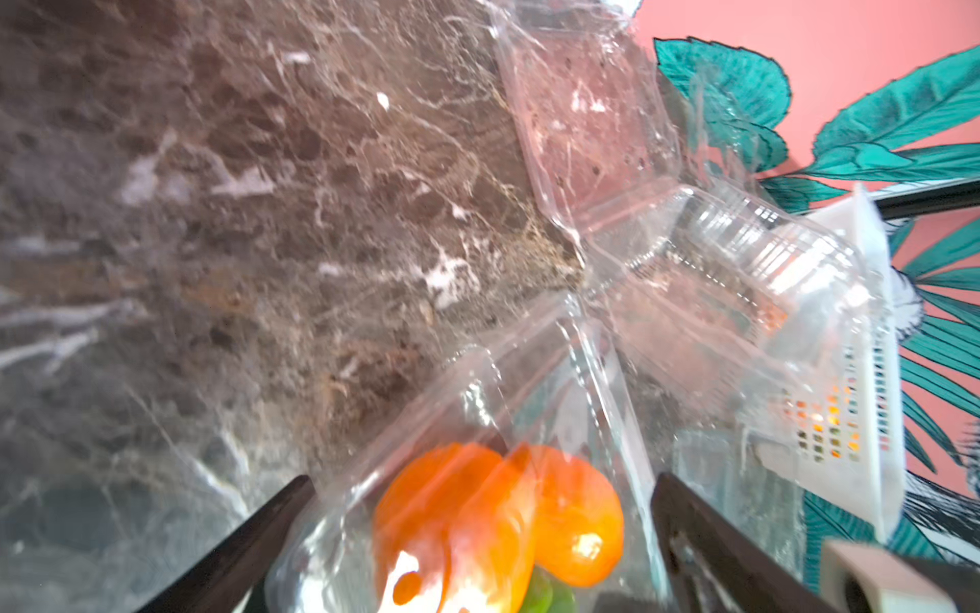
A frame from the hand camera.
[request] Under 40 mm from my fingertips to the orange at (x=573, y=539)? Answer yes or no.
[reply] No
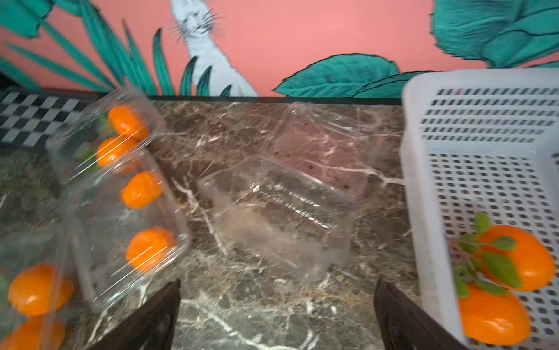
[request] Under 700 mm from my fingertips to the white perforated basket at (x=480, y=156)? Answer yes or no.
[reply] Yes
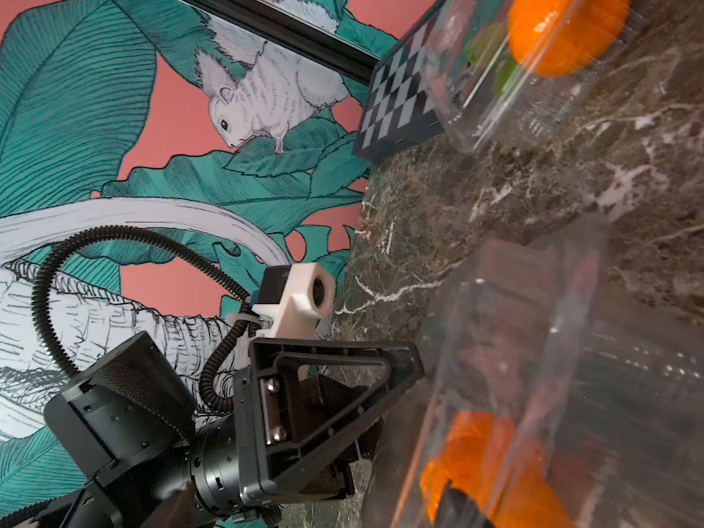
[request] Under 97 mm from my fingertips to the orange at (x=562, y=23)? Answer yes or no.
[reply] No
